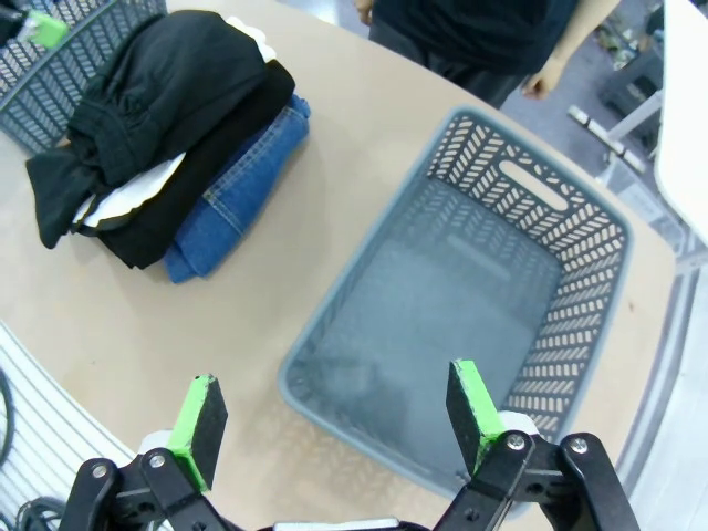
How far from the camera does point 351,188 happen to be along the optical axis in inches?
17.51

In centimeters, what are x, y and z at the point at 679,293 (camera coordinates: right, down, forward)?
(156.7, 9.1, 147.3)

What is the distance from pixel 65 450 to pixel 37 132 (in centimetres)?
38.9

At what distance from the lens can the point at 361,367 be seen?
39.3cm

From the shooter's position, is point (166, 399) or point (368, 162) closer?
point (166, 399)

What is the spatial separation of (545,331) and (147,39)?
523 millimetres

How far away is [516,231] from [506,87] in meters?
0.385

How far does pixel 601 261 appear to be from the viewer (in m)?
0.364

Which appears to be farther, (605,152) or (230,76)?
(605,152)

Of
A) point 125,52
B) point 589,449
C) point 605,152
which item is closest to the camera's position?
point 589,449

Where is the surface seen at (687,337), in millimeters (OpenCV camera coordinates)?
(1549, 293, 1382)

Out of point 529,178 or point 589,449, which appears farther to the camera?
point 529,178

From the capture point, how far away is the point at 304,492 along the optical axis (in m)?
0.359

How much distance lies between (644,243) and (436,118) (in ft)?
1.163

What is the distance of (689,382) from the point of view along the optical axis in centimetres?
123.5

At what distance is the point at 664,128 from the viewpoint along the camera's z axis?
569 millimetres

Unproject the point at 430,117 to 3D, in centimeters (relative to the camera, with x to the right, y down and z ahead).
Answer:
(9.9, -20.1, 48.3)

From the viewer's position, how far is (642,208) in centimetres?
148.3

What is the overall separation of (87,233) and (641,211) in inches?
77.61

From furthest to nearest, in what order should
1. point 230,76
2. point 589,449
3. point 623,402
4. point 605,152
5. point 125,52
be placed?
point 605,152 > point 623,402 > point 125,52 > point 230,76 > point 589,449

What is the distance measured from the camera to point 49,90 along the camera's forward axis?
1.152ft

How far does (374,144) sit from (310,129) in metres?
0.079

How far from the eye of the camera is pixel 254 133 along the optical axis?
359 millimetres
